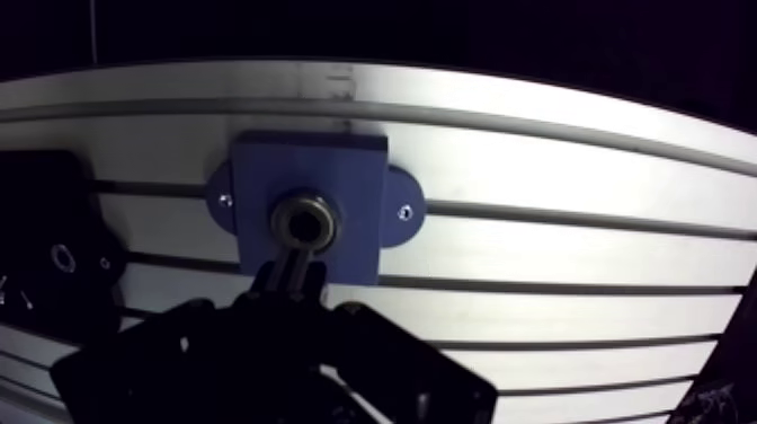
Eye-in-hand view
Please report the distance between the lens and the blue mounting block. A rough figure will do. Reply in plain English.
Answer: I'd say 0.21 m.
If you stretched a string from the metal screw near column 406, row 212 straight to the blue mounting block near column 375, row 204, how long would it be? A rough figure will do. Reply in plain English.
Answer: The distance is about 0.03 m.
